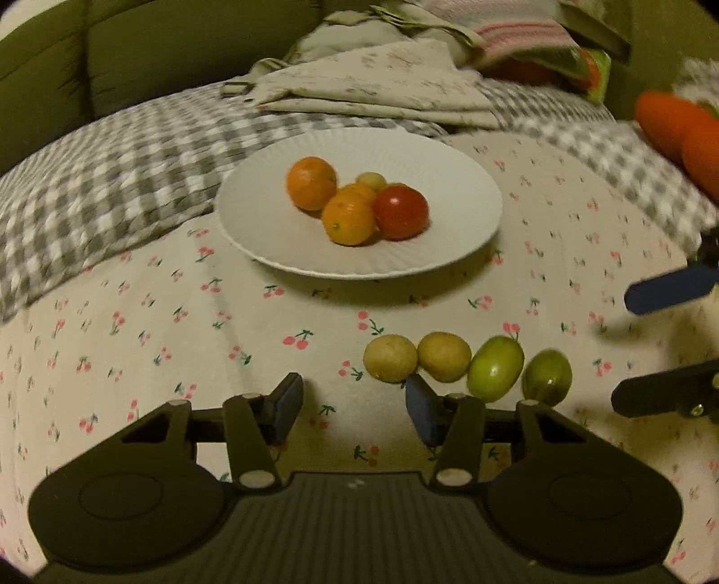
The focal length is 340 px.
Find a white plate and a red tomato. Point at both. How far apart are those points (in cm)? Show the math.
White plate: pixel (258, 215), depth ≈ 22.8 cm
Red tomato: pixel (400, 207), depth ≈ 21.1 cm
Gap across the image ≈ 9.9 cm
Depth gap = 22.8 − 21.1 = 1.7 cm
Straight-line distance = √(gap across the image² + depth gap²) = √(9.9² + 1.7²) = 10.0 cm
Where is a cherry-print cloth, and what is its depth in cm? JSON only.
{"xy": [175, 317], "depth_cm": 20.0}
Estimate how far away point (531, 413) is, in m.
0.08
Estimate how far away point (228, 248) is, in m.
0.24
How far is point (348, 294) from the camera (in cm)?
21.3
